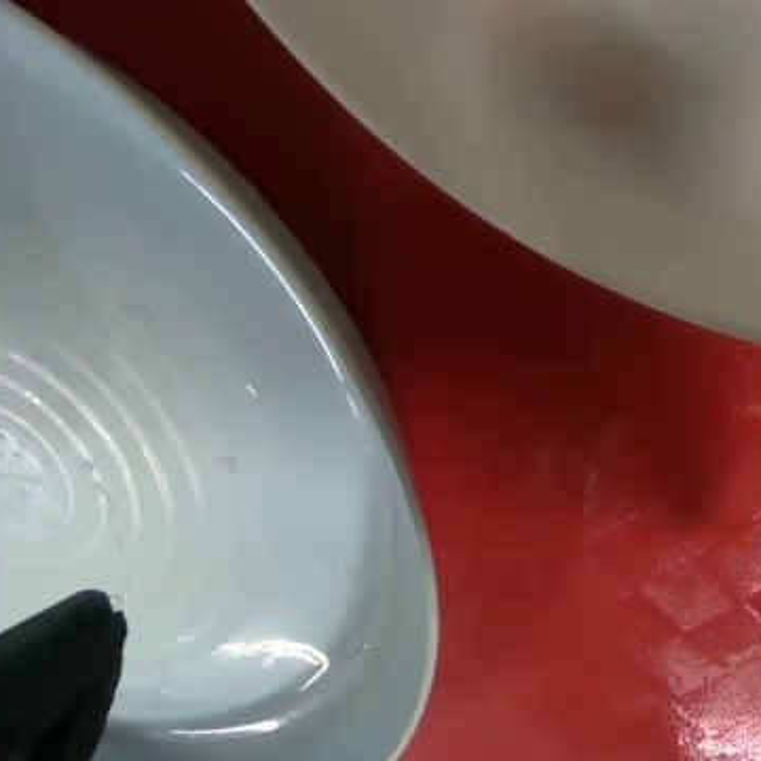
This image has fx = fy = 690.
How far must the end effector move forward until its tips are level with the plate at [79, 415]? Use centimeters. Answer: 4.1 cm
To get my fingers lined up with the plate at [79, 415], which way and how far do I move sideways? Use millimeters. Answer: 68 mm to the left
